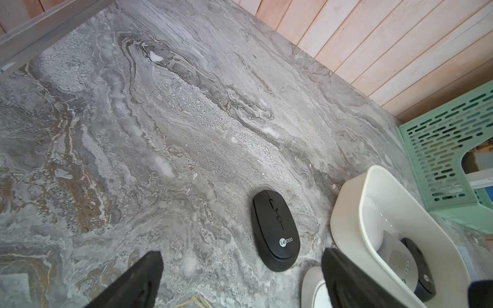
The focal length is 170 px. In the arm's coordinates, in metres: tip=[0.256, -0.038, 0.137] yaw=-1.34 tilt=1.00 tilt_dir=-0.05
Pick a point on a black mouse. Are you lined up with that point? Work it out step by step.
Black mouse: at (276, 235)
Spot straight below the gripper: (199, 253)
Offset right in the picture: about 0.085 m
Offset up in the picture: about 0.018 m
Picture right, in the arm's axes = (cos(yaw), sin(yaw)) = (cos(-1.34), sin(-1.34)) = (0.229, -0.973)
Picture up, in the arm's axes = (-sin(yaw), cos(yaw)) = (0.973, 0.229)
Move = offset right * picture right + offset up * picture up = 0.085 * (0.229, -0.973) + 0.018 * (0.973, 0.229) = (0.037, -0.079) m
Goal = tip + move = (0.256, -0.038) + (0.037, -0.079) = (0.293, -0.117) m
Distance to move = sqrt(0.037^2 + (-0.079)^2) = 0.087 m
Lined up (within 0.02 m)? 0.087 >= 0.02, so no
